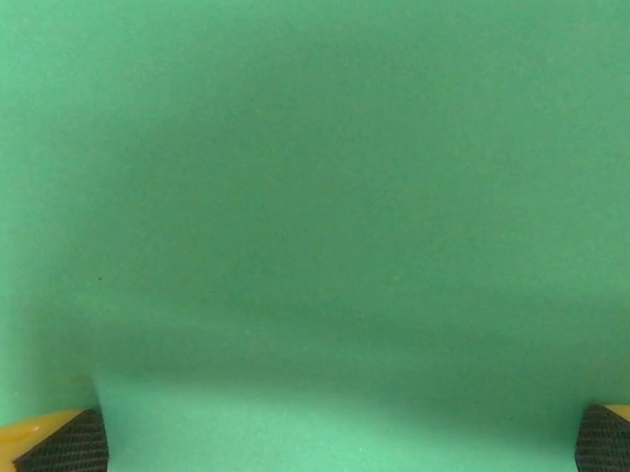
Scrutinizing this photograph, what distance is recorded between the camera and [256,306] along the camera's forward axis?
8.7 cm

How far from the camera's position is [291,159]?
0.261 ft

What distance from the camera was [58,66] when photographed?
78 millimetres

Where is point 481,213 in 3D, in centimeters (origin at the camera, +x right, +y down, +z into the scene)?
(2.7, -0.4, 8.0)

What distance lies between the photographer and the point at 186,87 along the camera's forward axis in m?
0.08

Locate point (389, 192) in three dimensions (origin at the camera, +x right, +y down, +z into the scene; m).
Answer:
(0.012, -0.007, 0.080)

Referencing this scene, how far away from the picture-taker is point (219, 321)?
3.45 inches

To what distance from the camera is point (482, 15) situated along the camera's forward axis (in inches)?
2.85

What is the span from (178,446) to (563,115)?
89 millimetres

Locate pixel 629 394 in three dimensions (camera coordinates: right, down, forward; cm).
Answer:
(5.7, 2.9, 8.8)

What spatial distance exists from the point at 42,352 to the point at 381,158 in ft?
0.23

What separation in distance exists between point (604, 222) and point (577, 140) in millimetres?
14

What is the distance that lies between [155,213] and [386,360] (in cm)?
4.7

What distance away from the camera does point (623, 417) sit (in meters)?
0.08

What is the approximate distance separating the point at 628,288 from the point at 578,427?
28 millimetres

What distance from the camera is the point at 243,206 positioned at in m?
0.08

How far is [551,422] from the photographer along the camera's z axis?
90 millimetres
